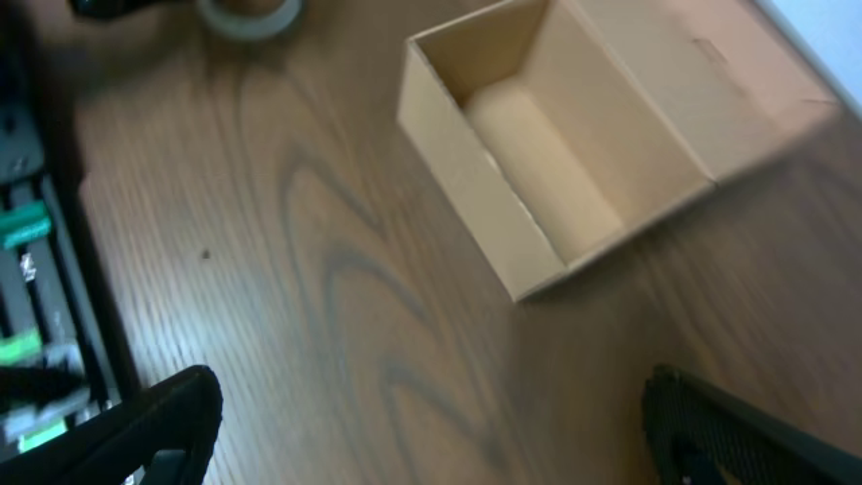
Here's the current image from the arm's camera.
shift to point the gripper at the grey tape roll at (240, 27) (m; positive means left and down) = (+0.172, -0.084)
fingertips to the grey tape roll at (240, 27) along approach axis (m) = 0.365
